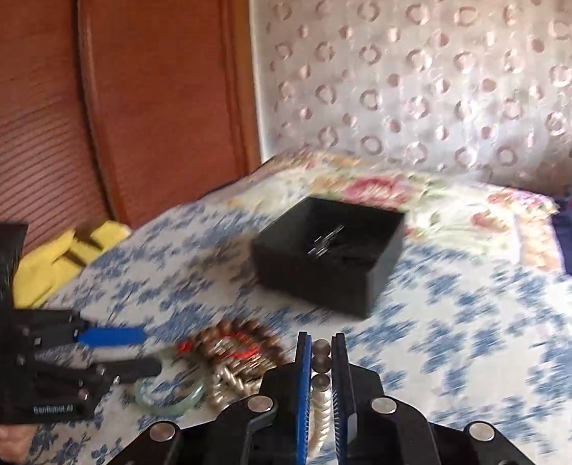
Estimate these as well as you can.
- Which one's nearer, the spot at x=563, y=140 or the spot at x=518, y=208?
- the spot at x=518, y=208
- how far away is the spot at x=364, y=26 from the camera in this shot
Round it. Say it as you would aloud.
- one hundred seventy-one centimetres
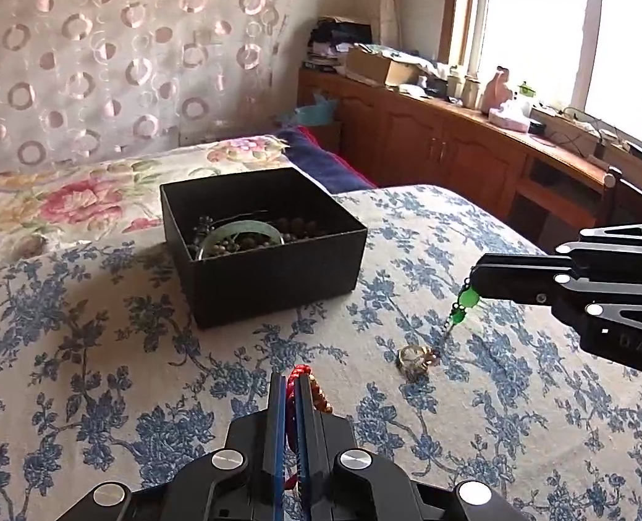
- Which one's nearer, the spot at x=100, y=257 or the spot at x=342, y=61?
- the spot at x=100, y=257
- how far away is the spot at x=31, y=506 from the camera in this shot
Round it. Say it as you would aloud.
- twelve centimetres
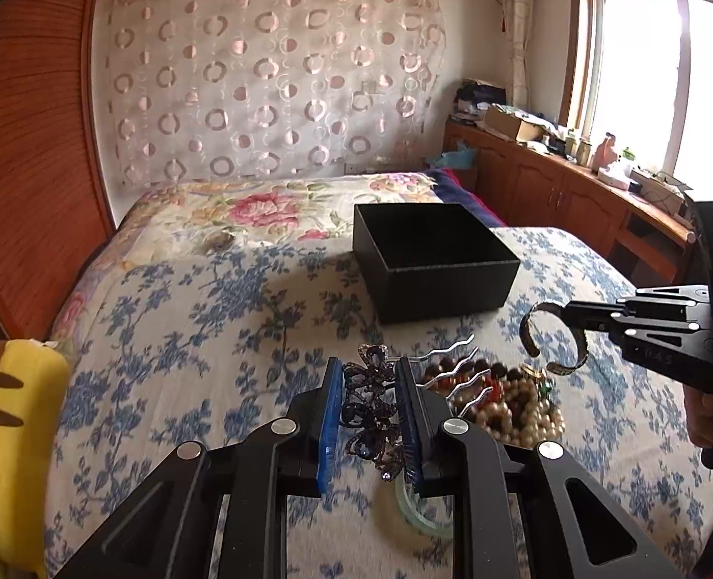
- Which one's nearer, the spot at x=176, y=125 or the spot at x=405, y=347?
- the spot at x=405, y=347
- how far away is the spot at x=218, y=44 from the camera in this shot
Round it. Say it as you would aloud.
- one hundred thirty-two centimetres
